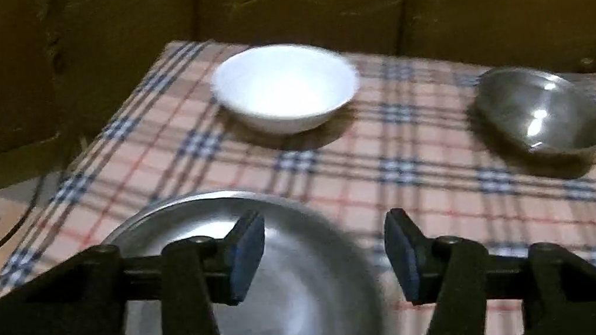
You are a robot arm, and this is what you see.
<question>I'm about to grab the white bowl located at column 279, row 88. How wide is it?</question>
<answer>~14.7cm</answer>
<question>Depth to the smaller steel bowl located at column 540, row 112, please.</question>
<answer>~49.5cm</answer>
